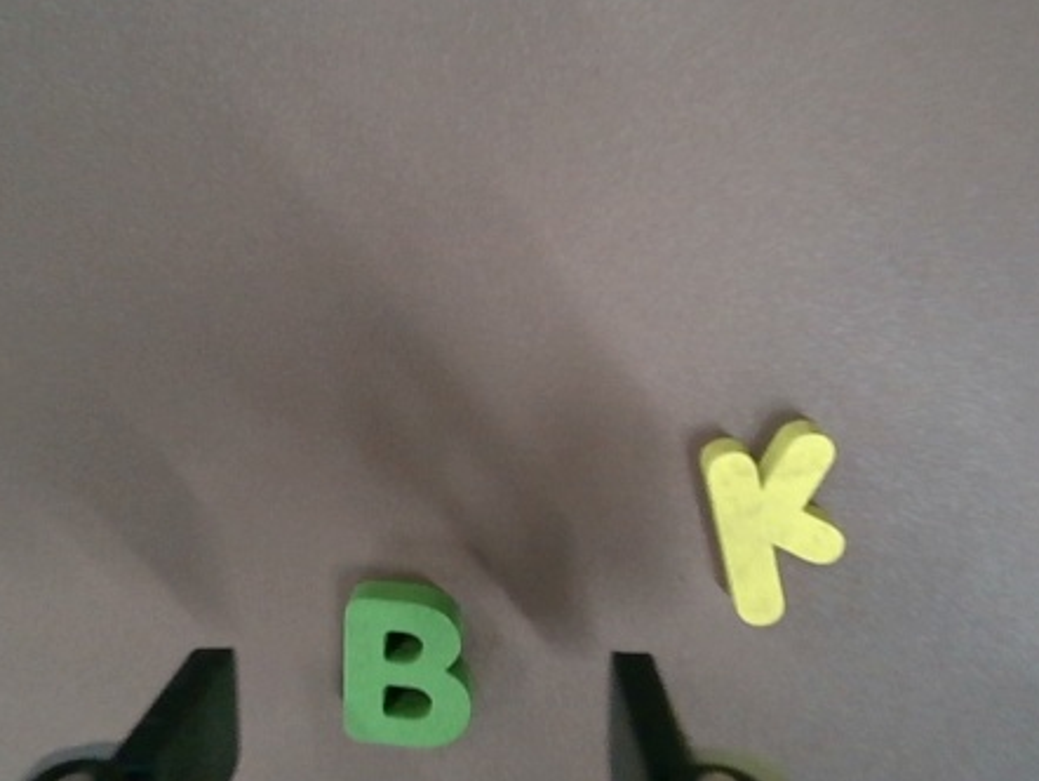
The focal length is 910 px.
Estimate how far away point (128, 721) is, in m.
0.190
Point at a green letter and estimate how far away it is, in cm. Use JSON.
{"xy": [405, 669], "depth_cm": 17.3}
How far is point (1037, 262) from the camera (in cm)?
15.1
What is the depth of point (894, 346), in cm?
15.6
